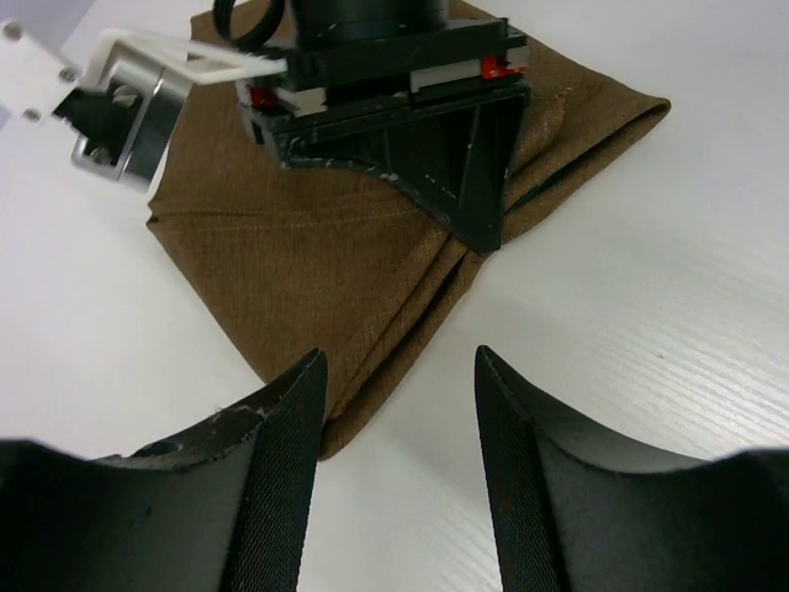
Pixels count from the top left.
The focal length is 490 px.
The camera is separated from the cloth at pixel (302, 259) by 281 mm.
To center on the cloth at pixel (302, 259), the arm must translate left.
